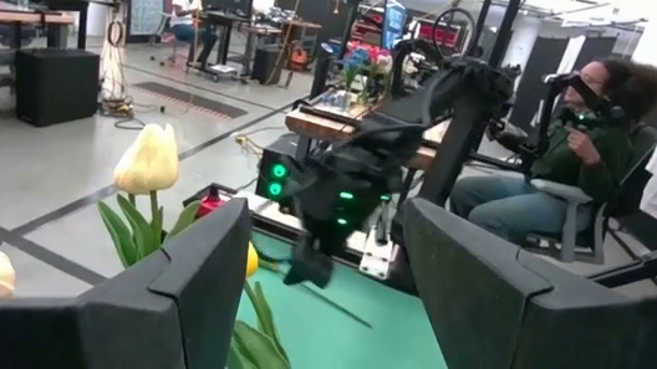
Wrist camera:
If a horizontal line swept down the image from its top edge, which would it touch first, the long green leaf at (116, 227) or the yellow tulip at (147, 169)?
the yellow tulip
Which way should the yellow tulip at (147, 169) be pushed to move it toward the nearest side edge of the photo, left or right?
left
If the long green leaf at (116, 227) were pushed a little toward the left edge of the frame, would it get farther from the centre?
yes
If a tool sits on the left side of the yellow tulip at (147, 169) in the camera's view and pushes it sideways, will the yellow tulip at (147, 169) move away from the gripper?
no
